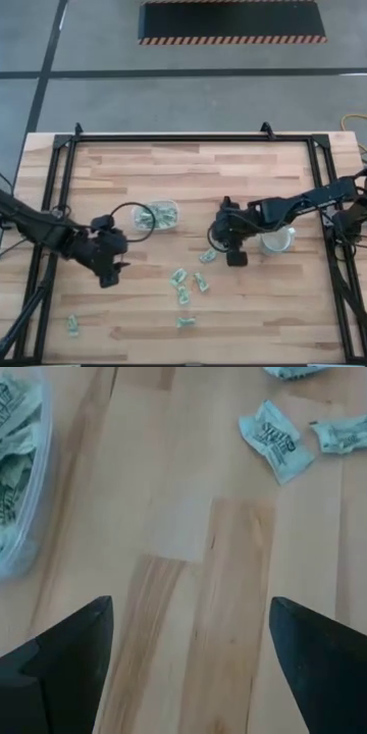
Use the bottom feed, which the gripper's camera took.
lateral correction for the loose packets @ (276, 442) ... Right.
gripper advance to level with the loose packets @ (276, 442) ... 5.8in.
